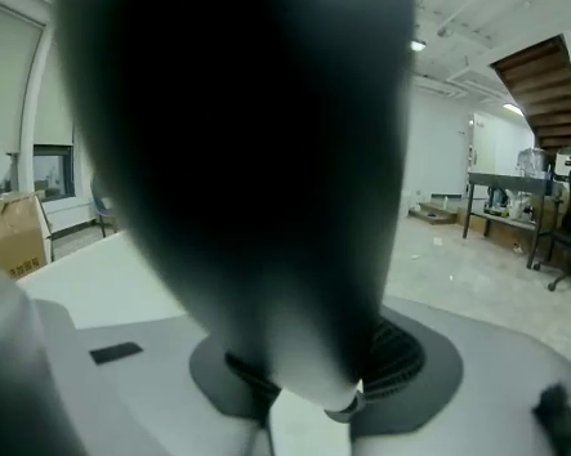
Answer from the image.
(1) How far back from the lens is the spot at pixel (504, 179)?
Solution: 49.6 in.
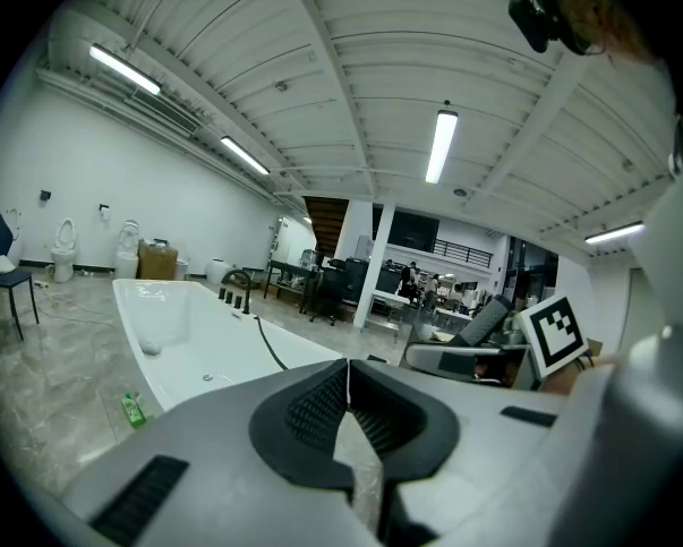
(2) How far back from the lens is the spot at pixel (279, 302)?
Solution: 146.3 in.
